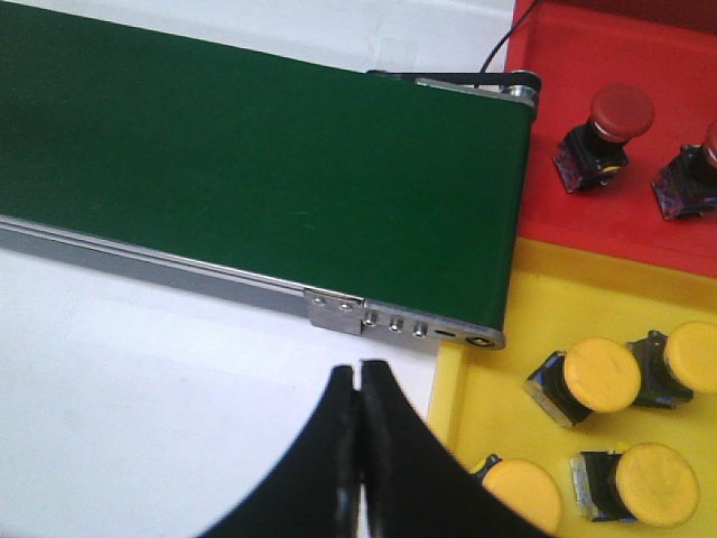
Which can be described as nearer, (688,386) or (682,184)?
(688,386)

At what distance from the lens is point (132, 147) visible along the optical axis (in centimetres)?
33.5

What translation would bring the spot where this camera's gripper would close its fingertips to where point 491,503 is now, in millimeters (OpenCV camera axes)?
(13, -3, -50)

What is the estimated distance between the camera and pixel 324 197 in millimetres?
324

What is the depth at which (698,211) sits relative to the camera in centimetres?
38.0

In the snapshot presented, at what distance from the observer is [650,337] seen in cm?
32.3

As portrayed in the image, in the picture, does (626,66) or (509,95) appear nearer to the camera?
(509,95)

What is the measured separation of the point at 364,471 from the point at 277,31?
0.43m

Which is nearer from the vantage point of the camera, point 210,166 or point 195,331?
point 210,166

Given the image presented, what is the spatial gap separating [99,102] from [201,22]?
0.15m

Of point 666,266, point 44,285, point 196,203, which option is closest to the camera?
point 196,203

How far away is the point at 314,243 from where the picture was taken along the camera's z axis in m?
0.31

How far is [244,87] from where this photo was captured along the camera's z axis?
1.153ft

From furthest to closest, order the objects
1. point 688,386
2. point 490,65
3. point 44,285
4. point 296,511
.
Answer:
point 490,65, point 44,285, point 688,386, point 296,511

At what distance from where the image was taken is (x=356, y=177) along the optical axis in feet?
1.08

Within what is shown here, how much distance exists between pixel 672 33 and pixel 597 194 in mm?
173

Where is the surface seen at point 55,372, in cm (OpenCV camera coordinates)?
(-19.0, 7.4, 35.4)

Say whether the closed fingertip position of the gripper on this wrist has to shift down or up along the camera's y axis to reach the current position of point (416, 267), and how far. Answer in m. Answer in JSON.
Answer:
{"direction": "up", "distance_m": 0.026}

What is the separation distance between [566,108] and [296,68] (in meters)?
0.21

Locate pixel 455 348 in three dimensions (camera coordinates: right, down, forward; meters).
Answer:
(0.060, 0.055, 0.331)

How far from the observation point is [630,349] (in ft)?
1.15

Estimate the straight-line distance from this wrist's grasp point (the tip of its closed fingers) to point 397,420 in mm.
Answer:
30

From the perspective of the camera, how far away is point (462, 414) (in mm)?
345

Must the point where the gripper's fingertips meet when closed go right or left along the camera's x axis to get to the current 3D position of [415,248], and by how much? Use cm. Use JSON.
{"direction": "right", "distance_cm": 3.1}

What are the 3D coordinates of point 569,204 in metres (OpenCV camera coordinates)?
(0.155, -0.037, 0.399)

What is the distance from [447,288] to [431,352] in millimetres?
74

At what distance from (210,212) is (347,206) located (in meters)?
0.08
